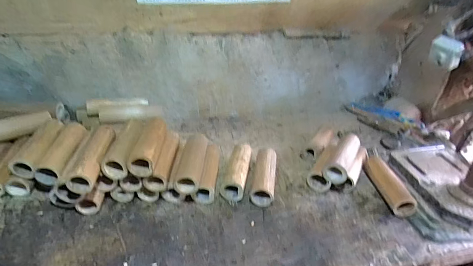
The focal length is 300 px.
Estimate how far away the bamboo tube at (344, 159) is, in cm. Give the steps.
Endpoints: (353, 133), (331, 183)
Physical span ≈ 14.1 cm
Span in pixels = √((353 - 331)² + (183 - 133)²) = 55 px
Depth = focal length × physical span / span in pixels = 300 × 14.1 / 55 = 76.9 cm
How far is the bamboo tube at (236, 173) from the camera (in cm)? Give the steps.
Endpoints: (242, 144), (229, 201)
Physical span ≈ 15.3 cm
Span in pixels = √((242 - 229)² + (201 - 144)²) = 58 px
Depth = focal length × physical span / span in pixels = 300 × 15.3 / 58 = 79.1 cm
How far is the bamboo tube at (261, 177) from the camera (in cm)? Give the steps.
Endpoints: (265, 148), (261, 207)
Physical span ≈ 15.2 cm
Span in pixels = √((265 - 261)² + (207 - 148)²) = 59 px
Depth = focal length × physical span / span in pixels = 300 × 15.2 / 59 = 77.3 cm
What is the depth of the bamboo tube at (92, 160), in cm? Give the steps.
Endpoints: (107, 126), (74, 193)
Physical span ≈ 16.1 cm
Span in pixels = √((107 - 74)² + (193 - 126)²) = 75 px
Depth = focal length × physical span / span in pixels = 300 × 16.1 / 75 = 64.4 cm
